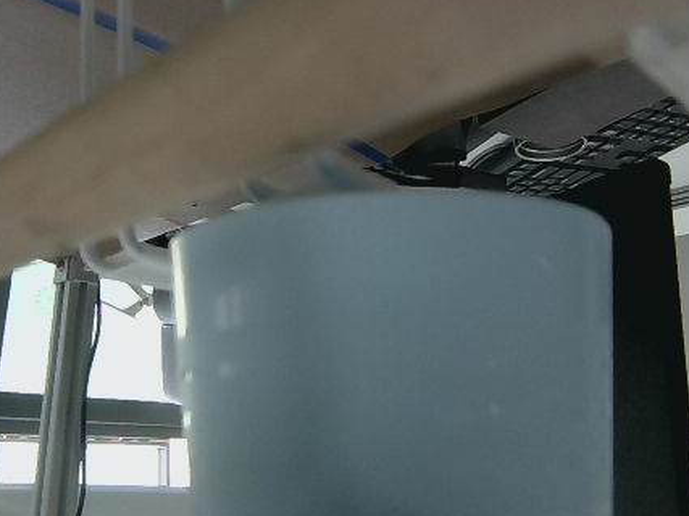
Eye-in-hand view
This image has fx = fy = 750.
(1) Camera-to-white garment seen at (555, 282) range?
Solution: No white garment in view, so I can't say.
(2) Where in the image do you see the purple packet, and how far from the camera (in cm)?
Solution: I'd need a view that shows the purple packet, and this one doesn't.
(3) Where in the image do you see a pale-blue cup, and how far from the camera (in cm)?
Solution: (399, 407), 10.3 cm
(4) For the spot at pixel (357, 155) and the spot at pixel (239, 303), whose distance to the camera is larger?
Solution: My answer is the spot at pixel (357, 155).
